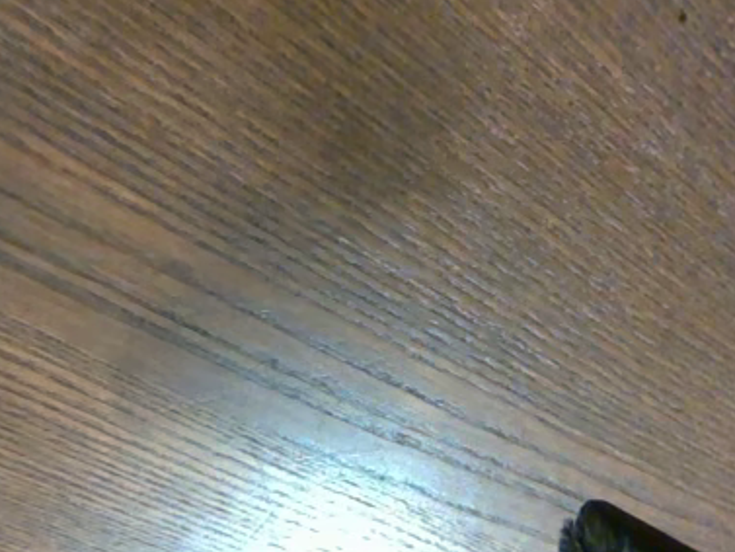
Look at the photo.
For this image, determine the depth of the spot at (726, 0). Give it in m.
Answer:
0.131
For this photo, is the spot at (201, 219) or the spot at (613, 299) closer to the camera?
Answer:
spot at (201, 219)
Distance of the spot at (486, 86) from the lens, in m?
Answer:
0.121
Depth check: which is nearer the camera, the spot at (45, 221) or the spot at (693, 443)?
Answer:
spot at (45, 221)
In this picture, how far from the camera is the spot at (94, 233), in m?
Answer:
0.106
